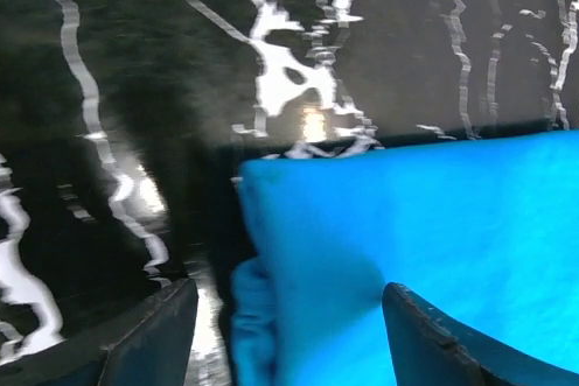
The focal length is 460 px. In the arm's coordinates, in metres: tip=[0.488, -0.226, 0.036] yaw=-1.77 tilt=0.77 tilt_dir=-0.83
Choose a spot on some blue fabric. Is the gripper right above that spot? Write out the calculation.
Blue fabric: at (534, 238)
Going straight down, the gripper lands at: (290, 296)
Error right in the image ≈ 0.113 m
Error up in the image ≈ 0.008 m
Image right, in the arm's axes = (cos(yaw), sin(yaw)) = (cos(-1.77), sin(-1.77)) = (-0.198, -0.980)
Image up, in the arm's axes = (-sin(yaw), cos(yaw)) = (0.980, -0.198)
Move = error right × image right + error up × image up = 0.113 × (-0.198, -0.980) + 0.008 × (0.980, -0.198) = (-0.015, -0.112) m
Target = tip + move = (0.488, -0.226) + (-0.015, -0.112) = (0.473, -0.338) m
Distance to move = √((-0.015)² + (-0.112)²) = 0.113 m
Lined up (within 0.02 m)? 0.113 ≥ 0.02, so no
